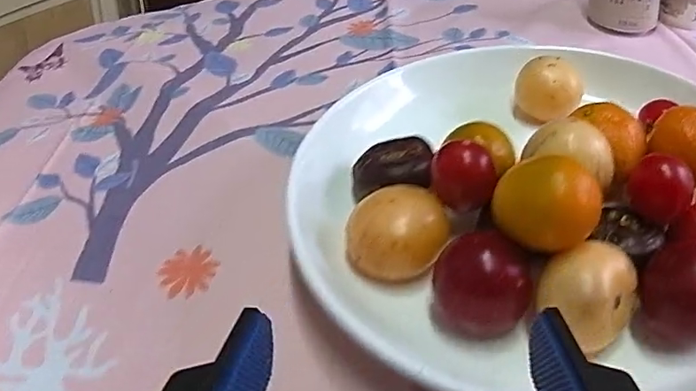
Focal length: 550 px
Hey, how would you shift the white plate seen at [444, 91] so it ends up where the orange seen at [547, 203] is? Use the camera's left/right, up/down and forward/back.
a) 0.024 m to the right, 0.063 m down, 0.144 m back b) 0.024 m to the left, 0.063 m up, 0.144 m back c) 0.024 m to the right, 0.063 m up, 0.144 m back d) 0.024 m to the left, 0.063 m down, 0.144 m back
a)

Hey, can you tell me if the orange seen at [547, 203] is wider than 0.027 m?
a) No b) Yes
b)

